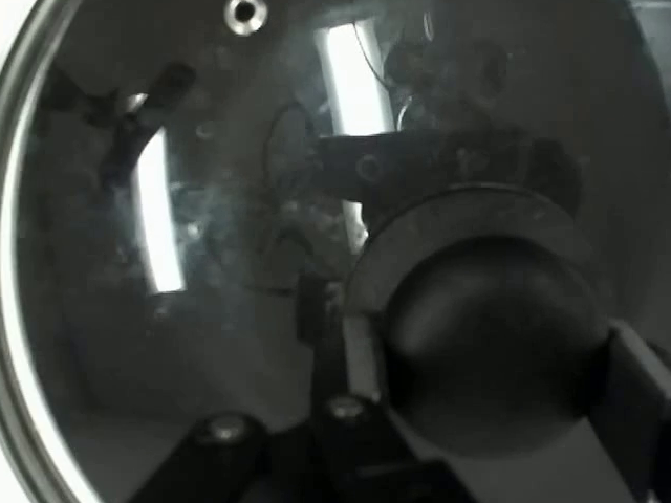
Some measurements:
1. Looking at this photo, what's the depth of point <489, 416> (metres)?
Maybe 0.157 metres.
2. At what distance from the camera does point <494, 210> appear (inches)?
It's roughly 6.7 inches from the lens.
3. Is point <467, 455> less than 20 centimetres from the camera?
Yes.
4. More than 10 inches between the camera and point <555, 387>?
No.
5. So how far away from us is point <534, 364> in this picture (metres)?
It's about 0.156 metres away.
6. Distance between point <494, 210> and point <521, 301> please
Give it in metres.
Around 0.026 metres, point to point.
